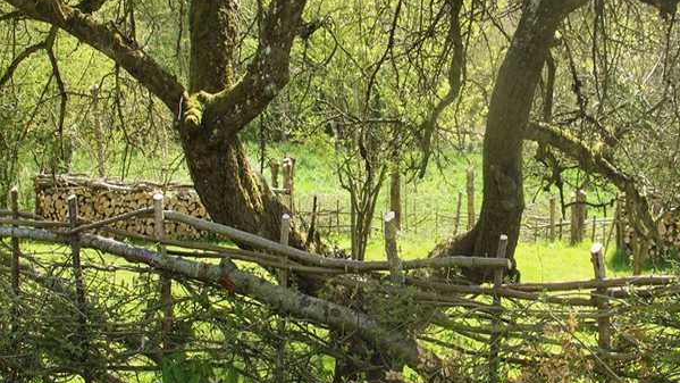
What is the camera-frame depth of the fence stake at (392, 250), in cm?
324.0
